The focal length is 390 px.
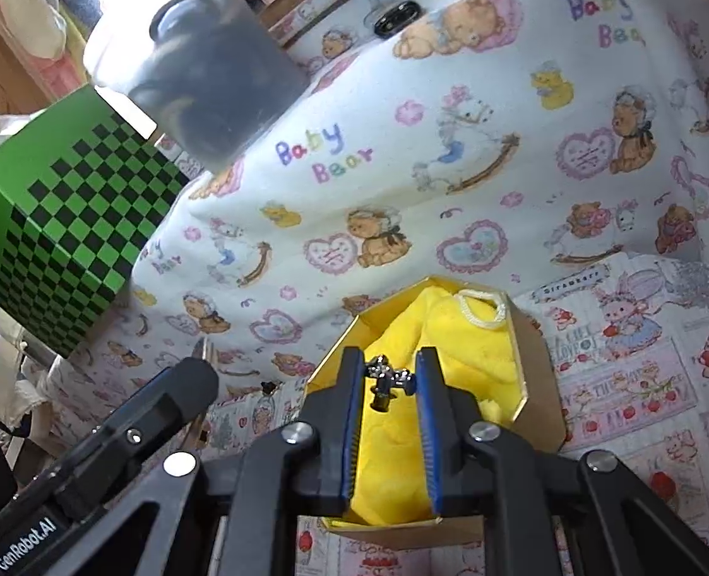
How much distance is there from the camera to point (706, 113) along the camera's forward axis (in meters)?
0.090

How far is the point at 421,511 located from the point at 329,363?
10.3 centimetres

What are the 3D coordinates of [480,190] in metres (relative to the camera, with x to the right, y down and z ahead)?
(0.054, -0.042, 0.157)

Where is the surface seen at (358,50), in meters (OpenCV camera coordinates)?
(0.000, -0.104, 0.147)

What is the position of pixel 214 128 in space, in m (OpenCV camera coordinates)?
(-0.070, -0.077, 0.171)

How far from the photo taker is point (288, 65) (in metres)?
0.174

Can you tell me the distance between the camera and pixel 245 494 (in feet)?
0.208

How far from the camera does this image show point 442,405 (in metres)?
0.092

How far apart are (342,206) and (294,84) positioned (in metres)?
0.071

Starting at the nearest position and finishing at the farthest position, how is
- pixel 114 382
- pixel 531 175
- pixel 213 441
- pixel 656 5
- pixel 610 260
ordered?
pixel 656 5, pixel 531 175, pixel 610 260, pixel 213 441, pixel 114 382

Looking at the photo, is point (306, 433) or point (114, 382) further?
point (114, 382)

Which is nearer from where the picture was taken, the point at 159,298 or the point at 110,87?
the point at 110,87

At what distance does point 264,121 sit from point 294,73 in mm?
33

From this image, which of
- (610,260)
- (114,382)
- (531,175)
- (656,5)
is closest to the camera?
(656,5)

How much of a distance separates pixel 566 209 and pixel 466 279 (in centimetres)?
6.4

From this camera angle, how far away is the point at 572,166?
0.139 m

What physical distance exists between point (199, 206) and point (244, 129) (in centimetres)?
4.5

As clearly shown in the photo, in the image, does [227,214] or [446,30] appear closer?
[446,30]

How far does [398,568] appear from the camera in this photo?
0.457ft

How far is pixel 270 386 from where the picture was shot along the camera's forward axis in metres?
0.288

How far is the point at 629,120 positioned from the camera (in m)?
0.120

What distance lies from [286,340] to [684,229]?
25.0 centimetres

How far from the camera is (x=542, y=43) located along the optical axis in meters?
0.106
